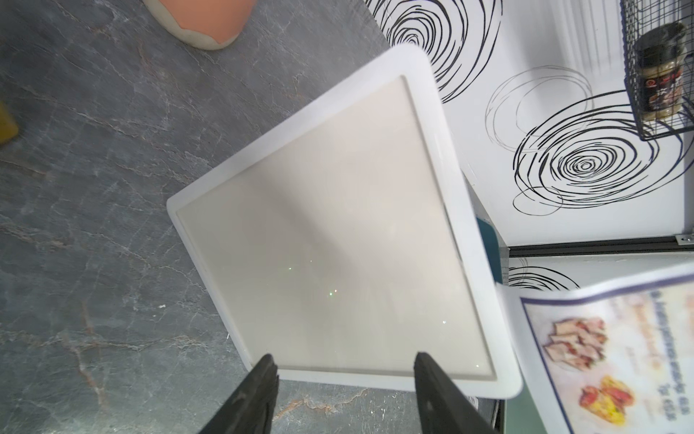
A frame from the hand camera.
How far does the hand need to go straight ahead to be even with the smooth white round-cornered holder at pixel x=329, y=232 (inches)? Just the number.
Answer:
2.4
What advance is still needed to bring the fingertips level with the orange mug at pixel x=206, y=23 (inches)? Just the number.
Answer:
7.6
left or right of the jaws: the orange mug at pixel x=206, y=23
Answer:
left
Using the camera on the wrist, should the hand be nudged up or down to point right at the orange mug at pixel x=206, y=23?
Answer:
up
